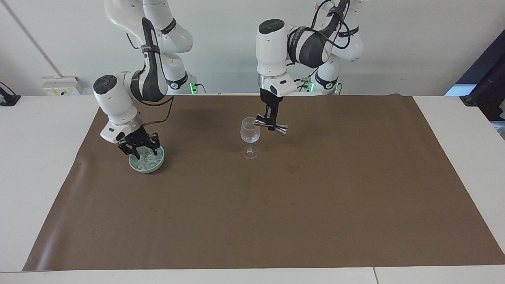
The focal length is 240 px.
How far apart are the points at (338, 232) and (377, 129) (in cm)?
54.7
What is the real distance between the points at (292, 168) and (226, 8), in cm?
110.5
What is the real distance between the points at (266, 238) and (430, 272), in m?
0.543
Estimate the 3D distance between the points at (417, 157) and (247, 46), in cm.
124.1
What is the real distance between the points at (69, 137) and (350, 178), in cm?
121.8
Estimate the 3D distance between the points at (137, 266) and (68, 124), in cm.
74.9
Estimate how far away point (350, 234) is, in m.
0.852
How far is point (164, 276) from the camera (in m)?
0.766
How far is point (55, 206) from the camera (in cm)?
88.5
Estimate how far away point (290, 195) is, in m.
0.933
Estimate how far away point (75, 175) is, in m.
0.964
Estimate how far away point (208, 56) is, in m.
1.765
